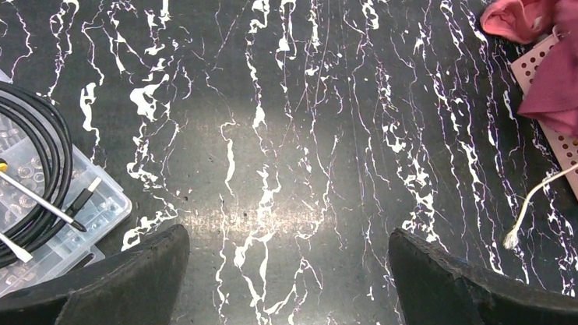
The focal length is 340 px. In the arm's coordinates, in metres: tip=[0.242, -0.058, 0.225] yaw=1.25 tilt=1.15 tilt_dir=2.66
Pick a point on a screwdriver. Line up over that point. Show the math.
Screwdriver: pixel (23, 187)
Spot straight below the gripper: (217, 255)
Error right in the image ≈ -0.154 m
Error up in the image ≈ 0.043 m
Image right, in the arm's axes = (cos(yaw), sin(yaw)) = (cos(1.25), sin(1.25)) = (0.315, 0.949)
Image up, in the arm's axes = (-sin(yaw), cos(yaw)) = (-0.949, 0.315)
Move = error right · image right + error up · image up = -0.154 · (0.315, 0.949) + 0.043 · (-0.949, 0.315) = (-0.089, -0.133) m
Goal = tip + move = (0.242, -0.058) + (-0.089, -0.133) = (0.153, -0.191) m
Length of the move = √((-0.089)² + (-0.133)²) = 0.160 m
Lined up before the move (within 0.02 m)? 0.160 ≥ 0.02, so no
